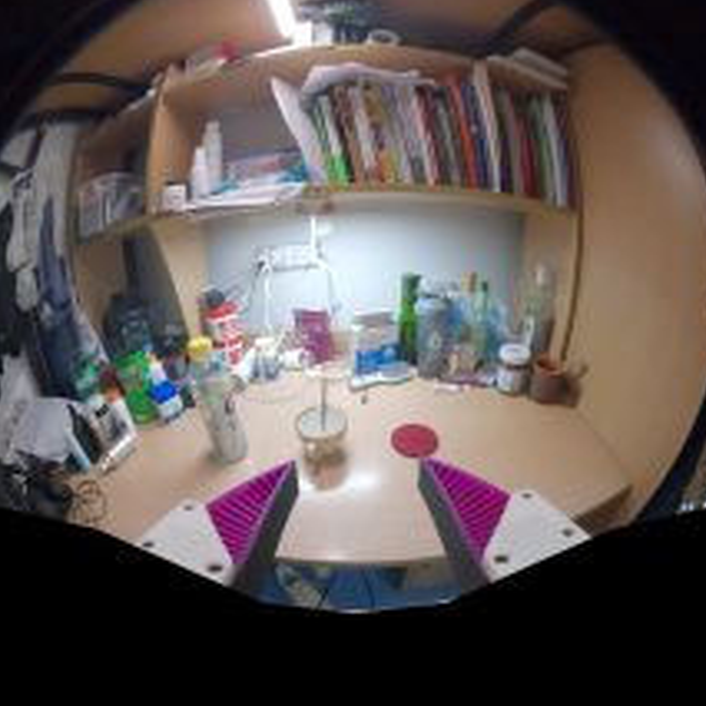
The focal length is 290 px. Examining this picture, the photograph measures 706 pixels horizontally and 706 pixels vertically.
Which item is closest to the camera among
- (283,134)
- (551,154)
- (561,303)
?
(551,154)

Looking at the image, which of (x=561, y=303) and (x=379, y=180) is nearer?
(x=379, y=180)

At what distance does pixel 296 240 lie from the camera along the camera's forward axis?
0.877 m

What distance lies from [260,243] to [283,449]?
0.671m

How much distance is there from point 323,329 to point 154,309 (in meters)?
0.552

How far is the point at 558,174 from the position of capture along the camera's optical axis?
42.9 centimetres

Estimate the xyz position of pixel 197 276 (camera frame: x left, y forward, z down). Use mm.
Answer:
(460, 745, -223)

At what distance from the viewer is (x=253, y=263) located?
0.904 m

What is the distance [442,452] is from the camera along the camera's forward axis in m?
0.505

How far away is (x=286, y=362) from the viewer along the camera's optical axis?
2.670 ft

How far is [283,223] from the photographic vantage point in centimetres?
85.1

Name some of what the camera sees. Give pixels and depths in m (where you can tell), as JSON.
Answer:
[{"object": "slim pale bottle", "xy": [220, 406], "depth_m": 0.437}, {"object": "red round lid", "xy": [415, 442], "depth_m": 0.524}, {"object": "clear cup", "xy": [319, 422]}, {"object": "wooden desk", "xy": [482, 445], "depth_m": 0.507}]

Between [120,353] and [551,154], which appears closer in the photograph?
[551,154]

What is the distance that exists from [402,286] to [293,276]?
0.376 metres

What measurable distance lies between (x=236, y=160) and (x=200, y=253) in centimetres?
29.9

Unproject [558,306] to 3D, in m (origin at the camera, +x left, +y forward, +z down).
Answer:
(-0.550, 0.624, -0.123)

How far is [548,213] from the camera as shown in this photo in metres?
0.593

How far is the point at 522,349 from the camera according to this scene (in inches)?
25.80
